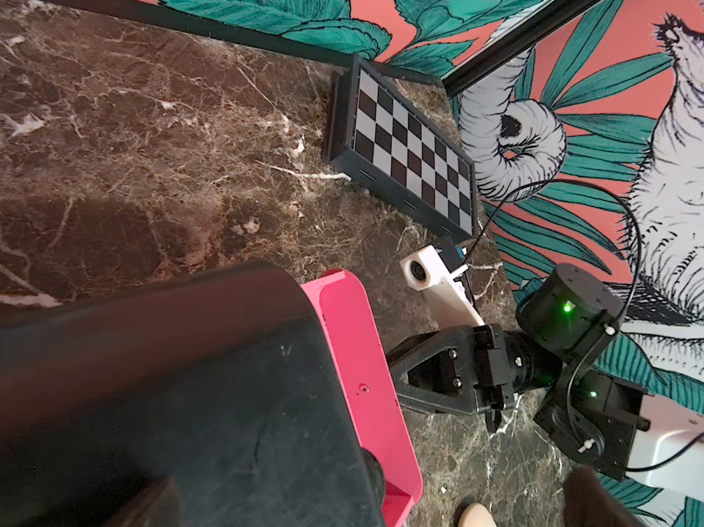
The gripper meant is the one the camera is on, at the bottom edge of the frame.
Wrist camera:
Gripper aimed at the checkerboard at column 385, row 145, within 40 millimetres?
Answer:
Yes
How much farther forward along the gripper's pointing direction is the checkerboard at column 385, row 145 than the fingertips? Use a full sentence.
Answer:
To be level with the checkerboard at column 385, row 145, the gripper must still advance 41.1 centimetres.
